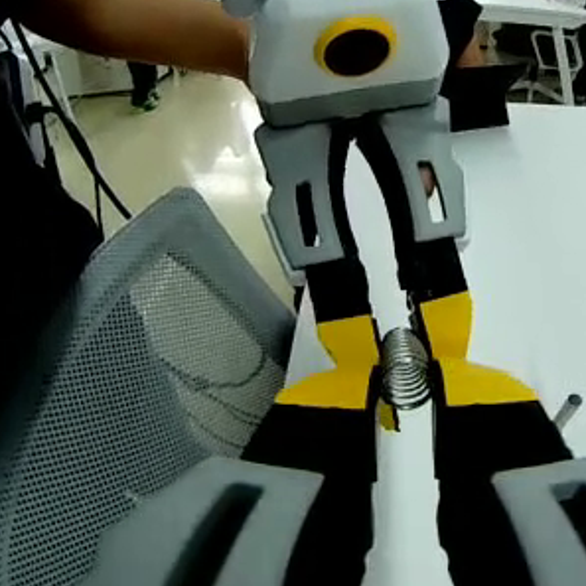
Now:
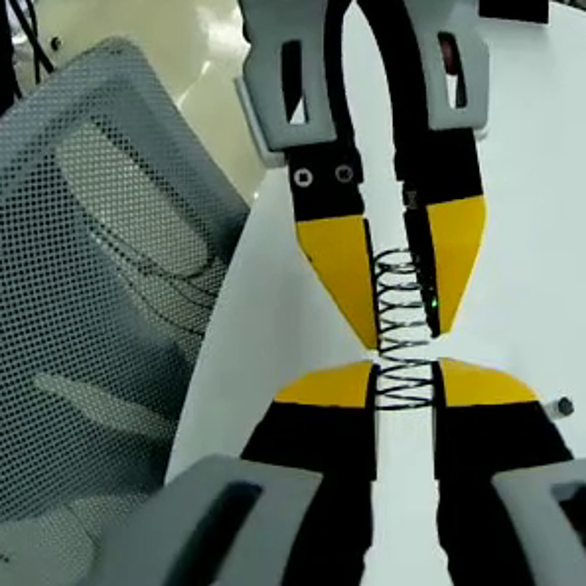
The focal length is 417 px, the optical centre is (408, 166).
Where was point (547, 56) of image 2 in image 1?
[514, 152]
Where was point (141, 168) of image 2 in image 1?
[209, 291]
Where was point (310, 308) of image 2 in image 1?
hidden
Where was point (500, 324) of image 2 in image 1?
[515, 368]
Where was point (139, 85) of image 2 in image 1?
[202, 225]
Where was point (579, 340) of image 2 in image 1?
[584, 366]
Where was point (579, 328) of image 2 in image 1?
[582, 358]
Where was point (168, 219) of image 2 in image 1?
[233, 331]
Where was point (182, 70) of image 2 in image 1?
hidden
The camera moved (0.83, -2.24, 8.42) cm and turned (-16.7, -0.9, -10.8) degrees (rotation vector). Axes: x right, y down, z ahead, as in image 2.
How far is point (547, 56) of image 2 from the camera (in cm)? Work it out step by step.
Same point in image 1: (514, 152)
Lens distortion: too large to triangulate
Depth by eye ≈ 53.2 cm
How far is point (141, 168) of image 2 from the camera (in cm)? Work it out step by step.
Same point in image 1: (209, 291)
Lens distortion: too large to triangulate
Depth by eye ≈ 22.7 cm
